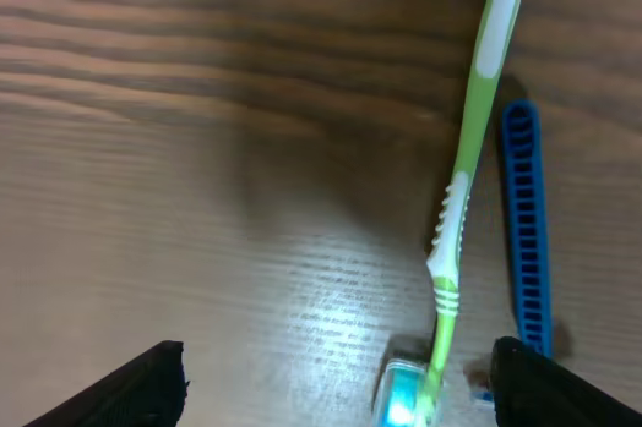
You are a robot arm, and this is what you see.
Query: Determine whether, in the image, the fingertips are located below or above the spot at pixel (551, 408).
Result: above
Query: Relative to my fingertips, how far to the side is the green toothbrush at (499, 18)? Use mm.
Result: 56 mm to the right
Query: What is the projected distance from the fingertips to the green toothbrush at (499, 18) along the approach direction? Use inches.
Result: 2.8 in
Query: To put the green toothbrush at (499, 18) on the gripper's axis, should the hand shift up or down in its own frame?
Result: up
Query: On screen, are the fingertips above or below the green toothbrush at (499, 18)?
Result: below
